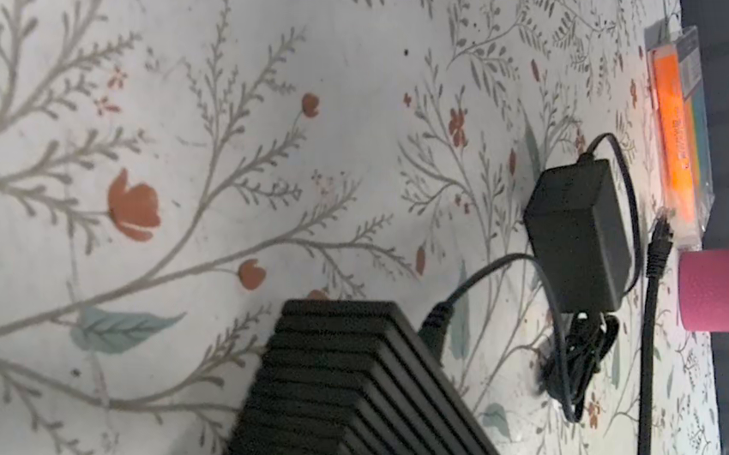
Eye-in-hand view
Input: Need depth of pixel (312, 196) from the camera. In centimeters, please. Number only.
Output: 14.1
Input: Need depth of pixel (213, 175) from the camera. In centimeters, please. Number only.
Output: 11.5
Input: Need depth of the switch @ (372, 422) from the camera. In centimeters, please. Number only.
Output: 10.9
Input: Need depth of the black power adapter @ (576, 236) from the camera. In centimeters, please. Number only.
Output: 25.2
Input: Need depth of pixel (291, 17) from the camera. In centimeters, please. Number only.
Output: 14.0
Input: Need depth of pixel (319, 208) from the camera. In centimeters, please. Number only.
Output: 14.3
